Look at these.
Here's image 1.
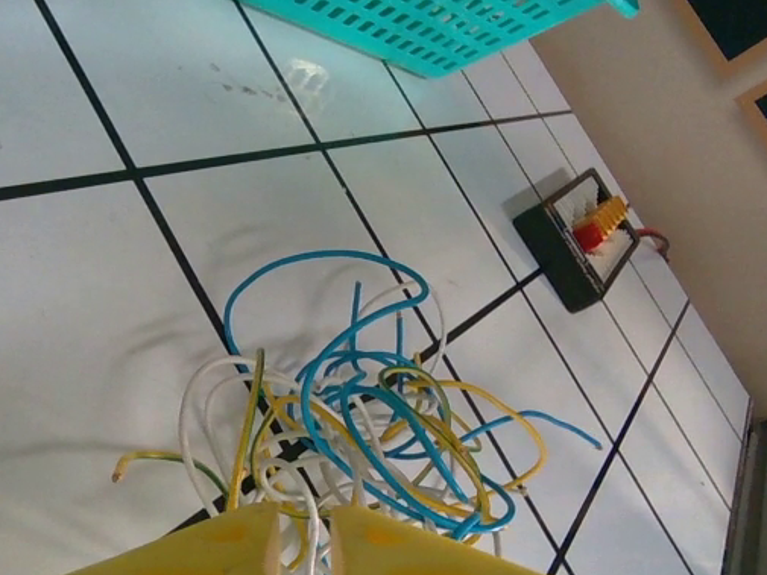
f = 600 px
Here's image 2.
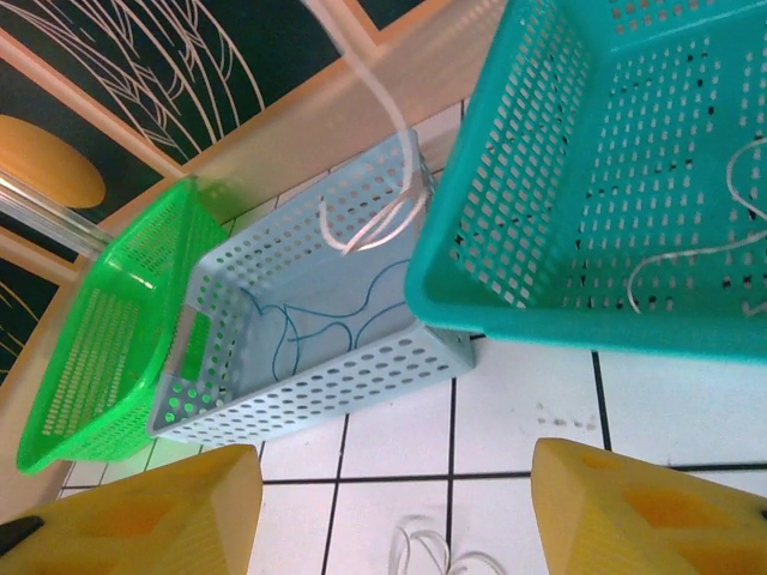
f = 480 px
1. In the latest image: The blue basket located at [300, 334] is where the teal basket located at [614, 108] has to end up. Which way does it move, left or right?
left
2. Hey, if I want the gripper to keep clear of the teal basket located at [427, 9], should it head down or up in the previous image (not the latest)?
down
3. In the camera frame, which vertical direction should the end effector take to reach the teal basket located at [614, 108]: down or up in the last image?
up
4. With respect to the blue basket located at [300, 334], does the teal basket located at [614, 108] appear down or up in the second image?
up
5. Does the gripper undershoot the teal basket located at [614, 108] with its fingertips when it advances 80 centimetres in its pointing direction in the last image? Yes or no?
no
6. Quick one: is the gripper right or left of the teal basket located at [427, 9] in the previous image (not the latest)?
left
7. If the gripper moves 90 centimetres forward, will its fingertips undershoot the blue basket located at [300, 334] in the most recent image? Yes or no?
no
